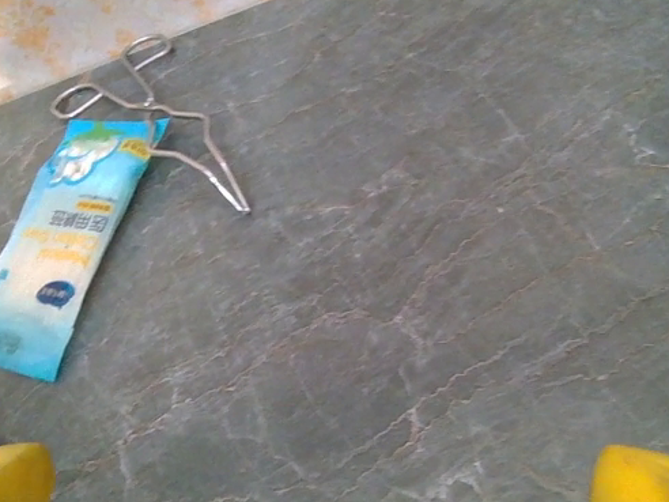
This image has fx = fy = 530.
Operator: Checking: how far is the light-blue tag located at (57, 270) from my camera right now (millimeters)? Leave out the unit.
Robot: 304
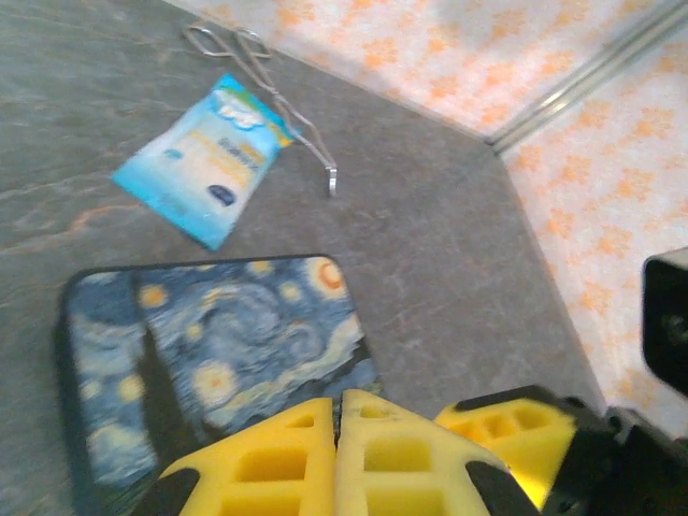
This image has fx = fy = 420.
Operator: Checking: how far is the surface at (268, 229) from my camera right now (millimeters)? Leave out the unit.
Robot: 383
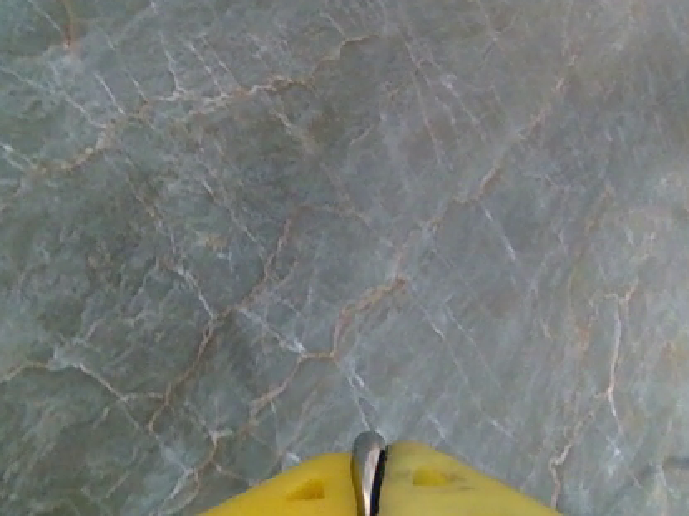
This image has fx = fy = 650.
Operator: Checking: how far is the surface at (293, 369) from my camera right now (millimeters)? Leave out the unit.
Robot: 139
